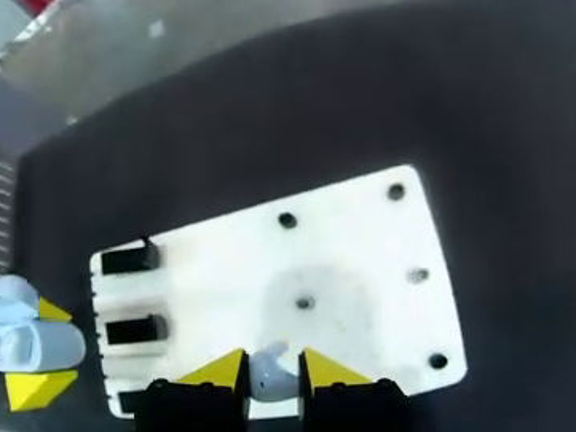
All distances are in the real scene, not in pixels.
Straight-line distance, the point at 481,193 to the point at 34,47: 3.377 m.
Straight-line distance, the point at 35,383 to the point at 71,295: 0.211 m.
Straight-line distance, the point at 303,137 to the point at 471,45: 0.183 m.
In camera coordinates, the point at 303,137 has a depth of 0.268 m.
